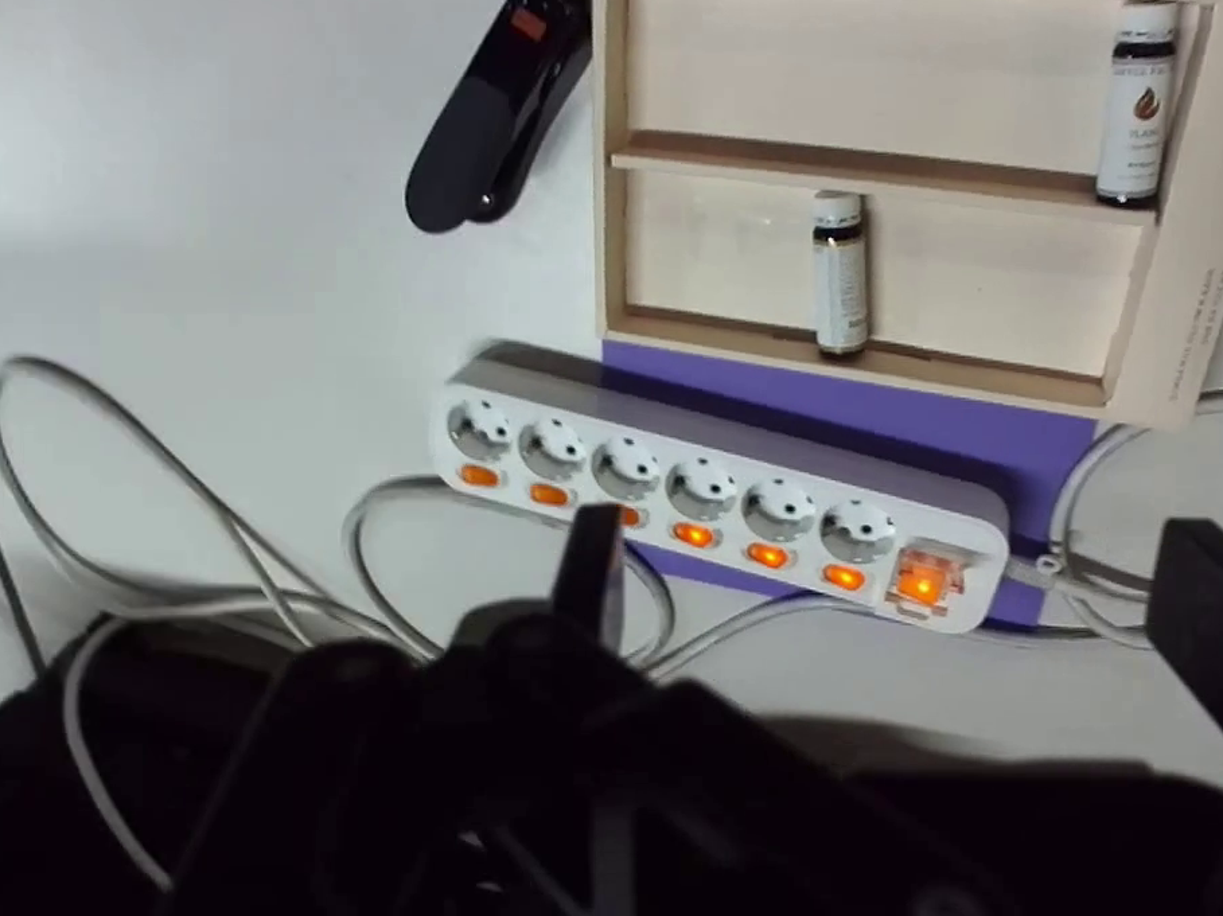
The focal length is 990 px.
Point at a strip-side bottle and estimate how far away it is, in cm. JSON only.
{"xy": [841, 285], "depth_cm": 46.7}
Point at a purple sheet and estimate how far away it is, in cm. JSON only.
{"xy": [958, 433], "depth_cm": 51.4}
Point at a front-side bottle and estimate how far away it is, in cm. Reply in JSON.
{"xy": [1137, 109], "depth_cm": 39.9}
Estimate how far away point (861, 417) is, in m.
0.522
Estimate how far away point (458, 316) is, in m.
0.555
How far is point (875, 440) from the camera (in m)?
0.527
